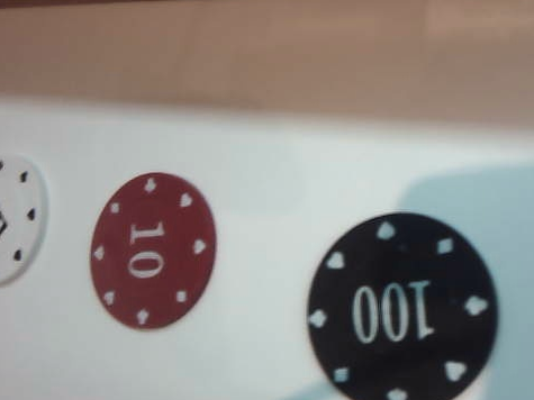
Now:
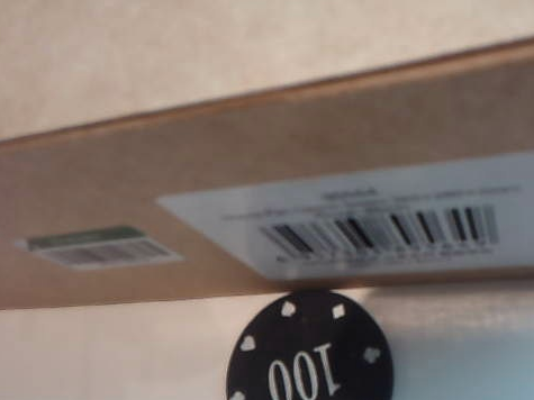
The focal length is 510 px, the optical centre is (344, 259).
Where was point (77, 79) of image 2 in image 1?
out of view
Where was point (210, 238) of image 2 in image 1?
out of view
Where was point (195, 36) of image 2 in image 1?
out of view
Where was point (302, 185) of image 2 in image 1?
out of view
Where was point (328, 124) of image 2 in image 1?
out of view
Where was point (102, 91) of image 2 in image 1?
out of view
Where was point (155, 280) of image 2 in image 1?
out of view
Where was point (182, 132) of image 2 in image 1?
out of view
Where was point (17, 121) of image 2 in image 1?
out of view
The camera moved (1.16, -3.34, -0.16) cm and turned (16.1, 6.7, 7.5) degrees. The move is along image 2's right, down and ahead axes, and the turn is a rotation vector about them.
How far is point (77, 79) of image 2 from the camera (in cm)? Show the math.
Same point in image 1: out of view, so can't triangulate
Estimated depth ≈ 6.6 cm
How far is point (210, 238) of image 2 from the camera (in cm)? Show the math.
Same point in image 1: out of view, so can't triangulate
Estimated depth ≈ 9.1 cm
